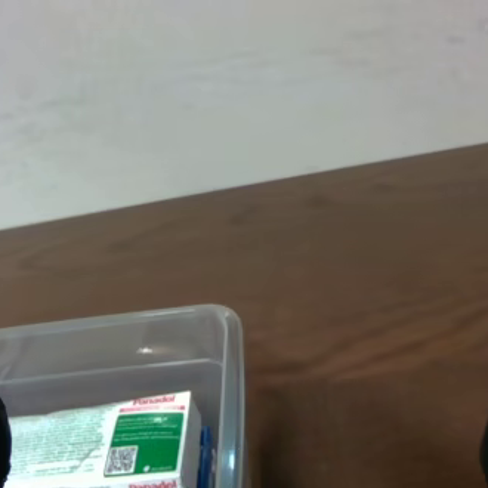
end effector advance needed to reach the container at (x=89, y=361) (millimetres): 148
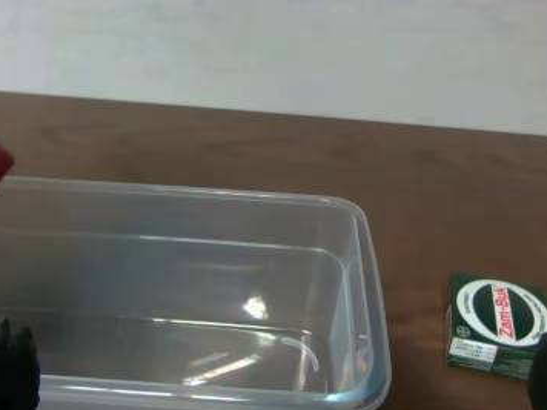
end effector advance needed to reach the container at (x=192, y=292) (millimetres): 180
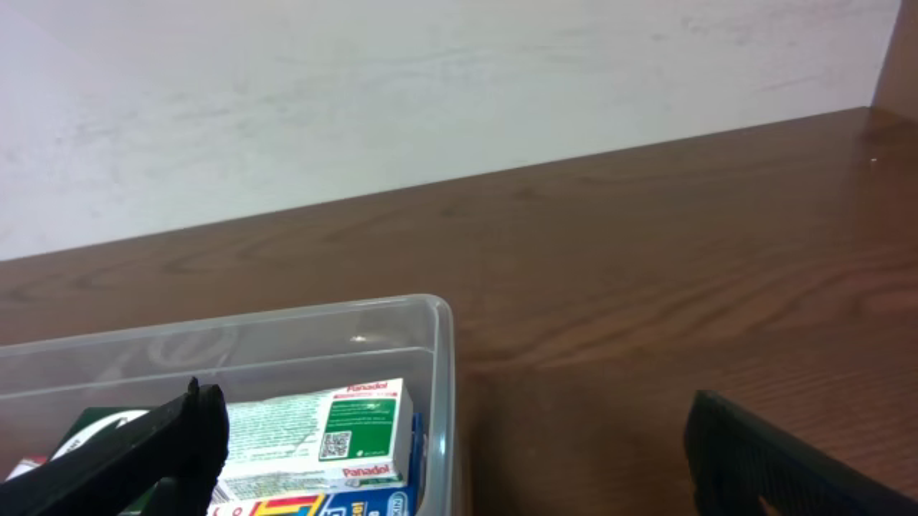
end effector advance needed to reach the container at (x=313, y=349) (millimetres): 156
